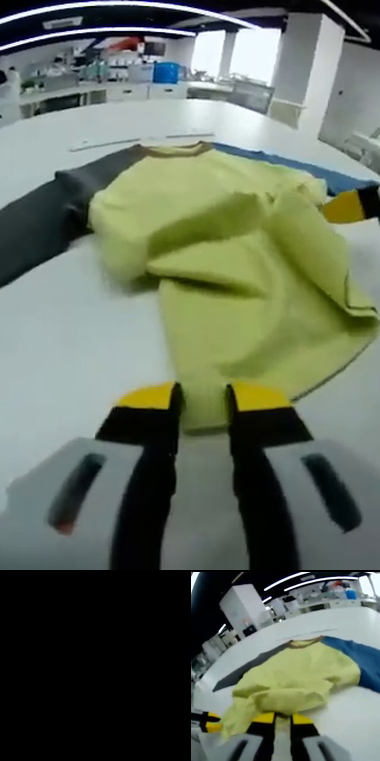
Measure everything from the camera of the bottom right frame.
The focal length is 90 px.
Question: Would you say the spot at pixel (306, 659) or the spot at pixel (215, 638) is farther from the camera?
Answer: the spot at pixel (215, 638)

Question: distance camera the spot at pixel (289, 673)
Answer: approximately 8.4 in

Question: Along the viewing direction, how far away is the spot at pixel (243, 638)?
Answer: approximately 113.1 in

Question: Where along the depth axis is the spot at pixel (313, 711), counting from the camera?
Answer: approximately 4.8 in

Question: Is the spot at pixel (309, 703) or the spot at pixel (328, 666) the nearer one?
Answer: the spot at pixel (309, 703)

